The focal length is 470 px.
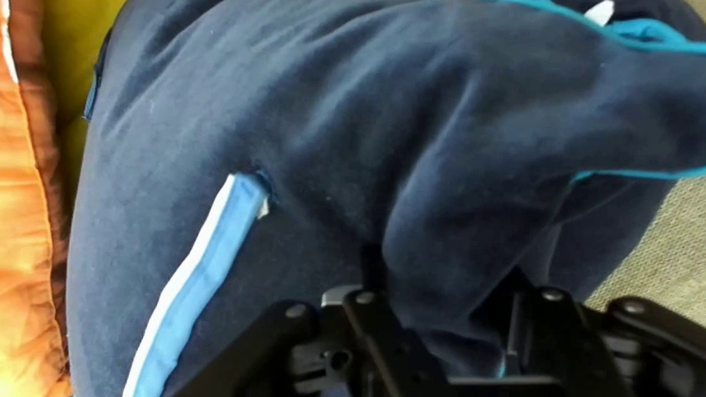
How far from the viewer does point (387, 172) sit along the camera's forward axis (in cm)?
13.4

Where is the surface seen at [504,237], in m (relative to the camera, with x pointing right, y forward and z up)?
(0.038, 0.118, -0.010)

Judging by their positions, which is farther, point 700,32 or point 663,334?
point 700,32

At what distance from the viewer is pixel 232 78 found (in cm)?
17.5

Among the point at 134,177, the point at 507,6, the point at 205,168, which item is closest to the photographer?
the point at 507,6

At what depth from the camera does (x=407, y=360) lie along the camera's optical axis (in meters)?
0.092

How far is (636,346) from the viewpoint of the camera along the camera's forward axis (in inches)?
4.45

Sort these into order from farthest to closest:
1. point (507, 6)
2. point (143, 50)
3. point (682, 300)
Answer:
1. point (682, 300)
2. point (143, 50)
3. point (507, 6)

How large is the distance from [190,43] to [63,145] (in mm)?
210

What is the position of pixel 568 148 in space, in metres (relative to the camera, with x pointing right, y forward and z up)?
(0.048, 0.106, 0.011)

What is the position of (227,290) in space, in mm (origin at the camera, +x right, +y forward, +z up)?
(-42, 157, -31)

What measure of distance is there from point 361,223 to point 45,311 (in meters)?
0.342

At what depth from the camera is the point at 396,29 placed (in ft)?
0.459

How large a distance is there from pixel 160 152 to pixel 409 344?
0.135 m

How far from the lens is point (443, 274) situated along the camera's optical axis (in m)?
0.123

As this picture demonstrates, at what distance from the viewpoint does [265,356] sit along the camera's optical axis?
3.97 inches

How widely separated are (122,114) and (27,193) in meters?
0.141

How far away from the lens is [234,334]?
15.7 centimetres

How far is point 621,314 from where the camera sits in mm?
118

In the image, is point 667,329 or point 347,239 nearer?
point 667,329

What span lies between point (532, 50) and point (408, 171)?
1.71 inches

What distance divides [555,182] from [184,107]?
142mm

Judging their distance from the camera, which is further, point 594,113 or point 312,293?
point 312,293
